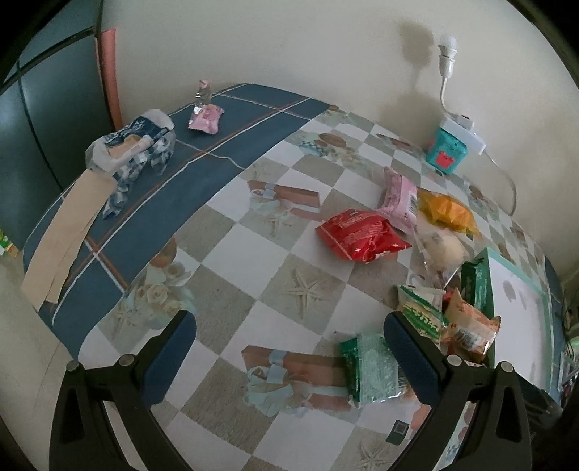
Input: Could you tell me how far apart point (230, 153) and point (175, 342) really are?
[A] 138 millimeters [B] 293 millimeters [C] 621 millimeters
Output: B
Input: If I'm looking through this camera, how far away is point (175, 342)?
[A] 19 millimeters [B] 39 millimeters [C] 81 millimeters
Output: C
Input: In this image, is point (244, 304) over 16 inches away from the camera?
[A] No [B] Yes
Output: A
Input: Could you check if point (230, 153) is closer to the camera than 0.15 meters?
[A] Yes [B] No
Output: B
